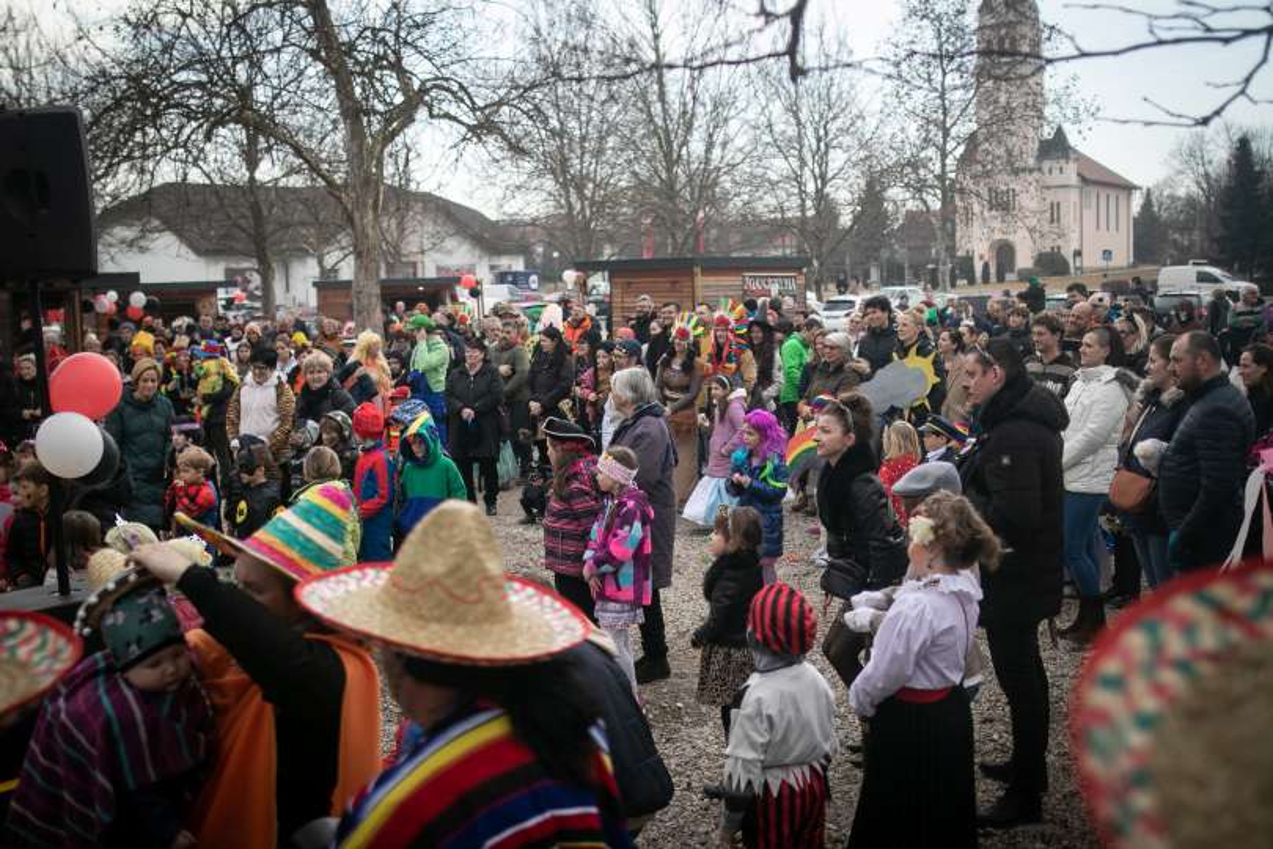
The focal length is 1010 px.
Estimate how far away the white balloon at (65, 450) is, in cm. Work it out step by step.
Endpoints: (34, 445), (104, 445)
Physical size ≈ 26.8 cm
Size in pixels = 104 − 34 = 70 px
Depth = focal length × physical size ÷ size in pixels = 1010 × 26.8 ÷ 70 = 386.7 cm
